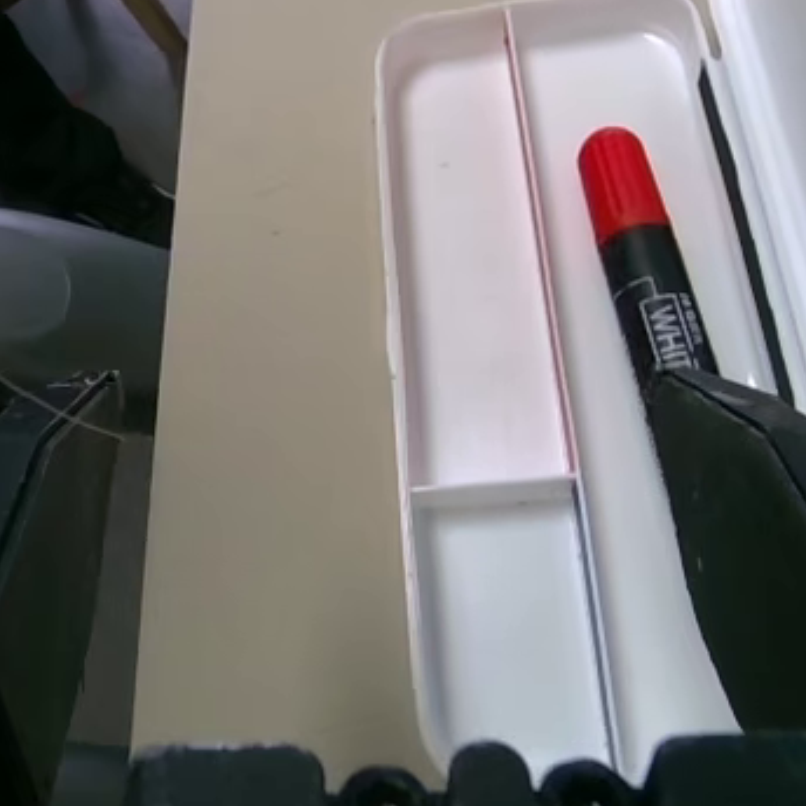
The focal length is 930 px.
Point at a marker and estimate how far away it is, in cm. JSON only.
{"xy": [647, 282], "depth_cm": 21.1}
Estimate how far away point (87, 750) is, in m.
0.39
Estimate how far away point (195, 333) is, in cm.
25.1
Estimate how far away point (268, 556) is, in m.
0.22
